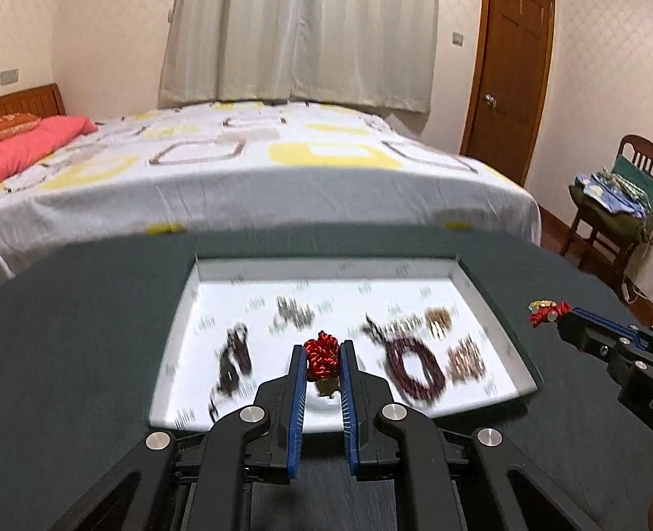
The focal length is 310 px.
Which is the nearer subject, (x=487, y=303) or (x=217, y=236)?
(x=487, y=303)

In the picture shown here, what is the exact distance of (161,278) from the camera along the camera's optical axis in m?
0.36

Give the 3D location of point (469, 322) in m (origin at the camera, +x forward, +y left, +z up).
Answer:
(0.323, -0.163, -0.064)

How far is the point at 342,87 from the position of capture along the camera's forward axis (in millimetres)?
1607

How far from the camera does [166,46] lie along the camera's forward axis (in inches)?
52.00

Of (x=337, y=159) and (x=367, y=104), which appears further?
(x=367, y=104)

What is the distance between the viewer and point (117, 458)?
16.1 cm

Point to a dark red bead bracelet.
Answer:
(413,363)

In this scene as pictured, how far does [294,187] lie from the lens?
1.708ft

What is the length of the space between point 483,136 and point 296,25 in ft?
5.00

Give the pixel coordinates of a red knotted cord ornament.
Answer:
[321, 354]

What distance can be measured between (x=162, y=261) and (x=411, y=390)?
1.189ft

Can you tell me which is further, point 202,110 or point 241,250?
point 202,110

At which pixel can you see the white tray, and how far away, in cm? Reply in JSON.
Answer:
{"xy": [320, 267], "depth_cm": 36.0}

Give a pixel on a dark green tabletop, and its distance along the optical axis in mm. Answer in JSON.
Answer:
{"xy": [68, 343], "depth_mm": 244}

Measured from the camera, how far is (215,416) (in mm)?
208

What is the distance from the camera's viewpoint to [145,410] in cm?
17.6

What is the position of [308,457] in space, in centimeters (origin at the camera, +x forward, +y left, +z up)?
(19.3, 1.3, -13.8)

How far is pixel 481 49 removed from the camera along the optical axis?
62.41 inches

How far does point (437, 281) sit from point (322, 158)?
32.9 centimetres

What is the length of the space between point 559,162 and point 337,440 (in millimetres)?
2750
